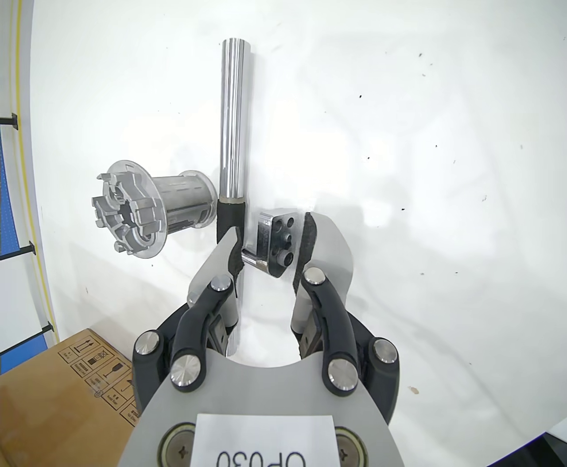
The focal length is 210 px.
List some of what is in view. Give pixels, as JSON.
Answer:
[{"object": "steel rod", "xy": [231, 119]}, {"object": "flanged hub", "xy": [151, 208]}]

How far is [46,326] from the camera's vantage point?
2833mm

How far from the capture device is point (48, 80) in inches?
54.57

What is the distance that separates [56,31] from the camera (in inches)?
48.46
